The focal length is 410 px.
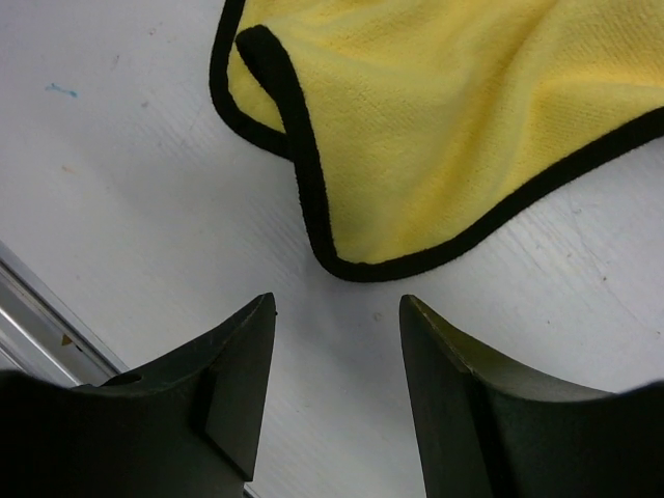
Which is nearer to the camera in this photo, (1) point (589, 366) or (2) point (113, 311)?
(1) point (589, 366)

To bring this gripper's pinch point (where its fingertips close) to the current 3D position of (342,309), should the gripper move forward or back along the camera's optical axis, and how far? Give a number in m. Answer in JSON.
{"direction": "forward", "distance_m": 0.043}

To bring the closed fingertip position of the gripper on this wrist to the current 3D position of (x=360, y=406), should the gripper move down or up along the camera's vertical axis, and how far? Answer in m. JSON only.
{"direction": "down", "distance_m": 0.056}

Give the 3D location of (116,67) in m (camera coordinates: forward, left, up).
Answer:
(0.188, 0.104, 0.087)

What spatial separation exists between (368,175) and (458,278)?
0.215ft

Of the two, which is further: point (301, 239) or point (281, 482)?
point (281, 482)

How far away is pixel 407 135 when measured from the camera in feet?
0.50

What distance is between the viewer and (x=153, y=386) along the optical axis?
6.7 centimetres

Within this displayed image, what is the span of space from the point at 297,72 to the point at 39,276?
17.6 centimetres

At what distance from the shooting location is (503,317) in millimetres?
184

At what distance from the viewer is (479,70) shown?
158mm

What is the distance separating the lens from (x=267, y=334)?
133mm

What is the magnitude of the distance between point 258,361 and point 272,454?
0.376 ft

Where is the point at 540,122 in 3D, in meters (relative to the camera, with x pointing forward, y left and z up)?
(0.164, -0.081, 0.054)

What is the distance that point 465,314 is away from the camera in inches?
7.32

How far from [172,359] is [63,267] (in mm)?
160

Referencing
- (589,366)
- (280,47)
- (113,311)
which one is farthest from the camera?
(113,311)

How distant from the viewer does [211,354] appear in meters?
0.09

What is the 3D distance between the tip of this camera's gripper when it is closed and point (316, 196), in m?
0.04

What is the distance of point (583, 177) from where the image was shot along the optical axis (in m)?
0.17

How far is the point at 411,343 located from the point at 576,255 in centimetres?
9.9

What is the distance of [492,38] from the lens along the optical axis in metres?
0.15

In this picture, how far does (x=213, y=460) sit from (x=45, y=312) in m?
0.19

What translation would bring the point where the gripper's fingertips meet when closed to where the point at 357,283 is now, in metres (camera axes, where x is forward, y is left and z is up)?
(0.040, -0.009, 0.005)

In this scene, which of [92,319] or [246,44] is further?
[92,319]

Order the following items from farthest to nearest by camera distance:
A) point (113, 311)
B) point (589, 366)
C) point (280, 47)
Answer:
point (113, 311) → point (589, 366) → point (280, 47)

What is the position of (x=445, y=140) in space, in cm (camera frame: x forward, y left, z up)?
(16.2, -4.2, 4.6)
